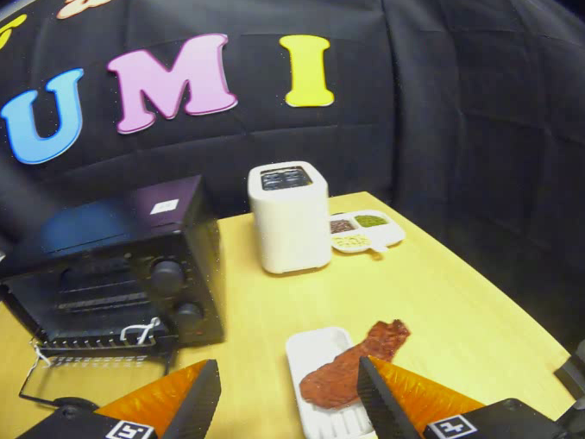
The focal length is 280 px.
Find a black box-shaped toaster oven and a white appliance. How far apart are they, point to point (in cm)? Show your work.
Black box-shaped toaster oven: at (108, 280), depth ≈ 44.2 cm
White appliance: at (288, 188), depth ≈ 42.4 cm
Difference across the image ≈ 37.0 cm
Depth difference = 44.2 - 42.4 = 1.8 cm
Straight-line distance = √(difference across the image² + depth difference²) = √(37.0² + 1.8²) = 37.0 cm
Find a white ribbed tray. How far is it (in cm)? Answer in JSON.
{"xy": [334, 427], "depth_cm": 21.1}
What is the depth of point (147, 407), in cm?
8.6
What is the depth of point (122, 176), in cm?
73.3
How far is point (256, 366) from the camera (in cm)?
31.7
